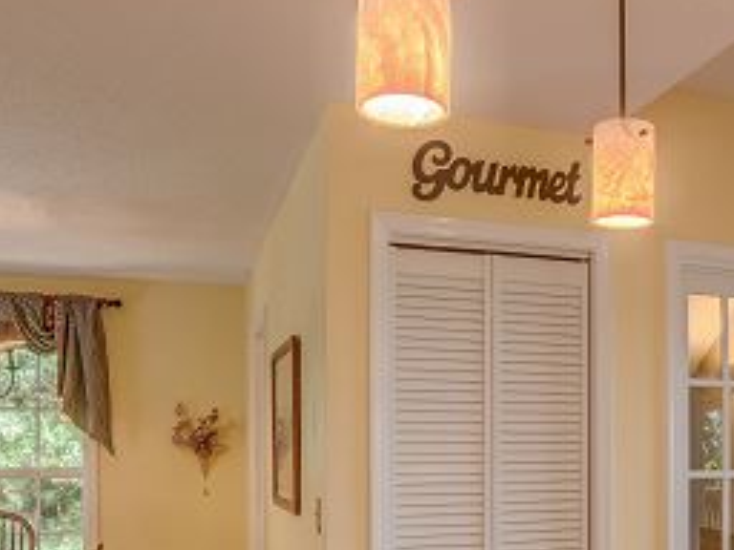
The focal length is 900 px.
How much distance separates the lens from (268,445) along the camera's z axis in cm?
476

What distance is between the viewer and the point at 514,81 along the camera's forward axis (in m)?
2.67

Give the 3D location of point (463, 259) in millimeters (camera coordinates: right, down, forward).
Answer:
(322, -44, 2929)

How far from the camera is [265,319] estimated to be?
4.76 m

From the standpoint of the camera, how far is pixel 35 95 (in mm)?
2969

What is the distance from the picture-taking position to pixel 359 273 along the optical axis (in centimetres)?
282

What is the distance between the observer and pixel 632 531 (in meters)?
2.90

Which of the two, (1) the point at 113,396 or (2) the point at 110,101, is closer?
(2) the point at 110,101

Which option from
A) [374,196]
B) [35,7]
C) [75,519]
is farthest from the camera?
[75,519]

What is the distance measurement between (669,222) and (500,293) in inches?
27.5

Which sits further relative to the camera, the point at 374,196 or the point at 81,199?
the point at 81,199

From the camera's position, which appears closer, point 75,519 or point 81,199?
point 81,199

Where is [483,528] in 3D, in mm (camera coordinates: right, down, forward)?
(378, 822, 2800)

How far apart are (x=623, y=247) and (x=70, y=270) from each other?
386 cm

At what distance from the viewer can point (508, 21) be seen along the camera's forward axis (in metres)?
2.32

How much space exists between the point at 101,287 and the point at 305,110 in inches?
134

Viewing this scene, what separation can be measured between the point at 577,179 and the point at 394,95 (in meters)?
1.97

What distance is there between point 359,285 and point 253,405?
9.52 ft

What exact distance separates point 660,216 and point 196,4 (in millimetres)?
1676

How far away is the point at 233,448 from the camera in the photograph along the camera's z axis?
5.94m

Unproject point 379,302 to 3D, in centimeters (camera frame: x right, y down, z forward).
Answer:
(5, 9, 280)

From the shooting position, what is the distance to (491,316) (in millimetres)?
2919

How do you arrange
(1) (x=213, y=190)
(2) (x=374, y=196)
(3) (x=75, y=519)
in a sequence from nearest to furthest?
(2) (x=374, y=196)
(1) (x=213, y=190)
(3) (x=75, y=519)
